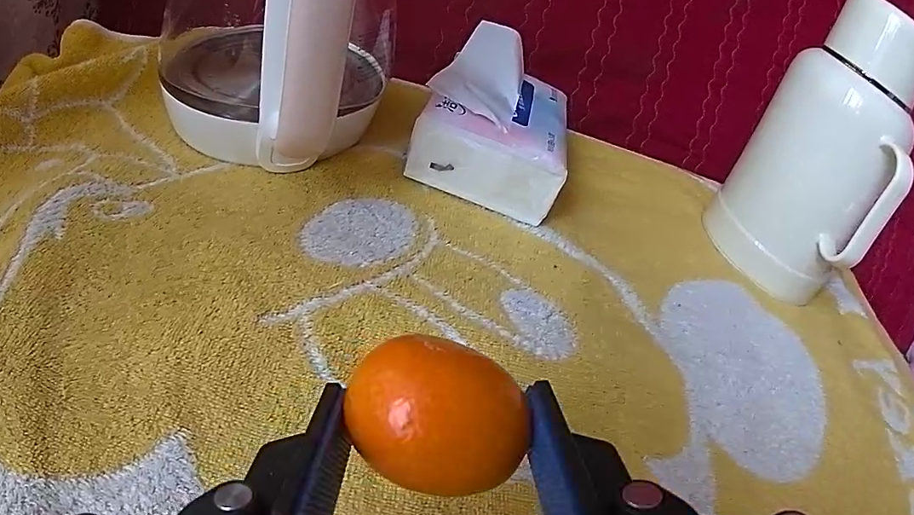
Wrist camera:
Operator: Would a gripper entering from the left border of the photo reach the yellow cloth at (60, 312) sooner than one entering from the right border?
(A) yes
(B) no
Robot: (A)
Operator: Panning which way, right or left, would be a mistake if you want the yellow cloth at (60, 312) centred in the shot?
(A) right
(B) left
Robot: (A)
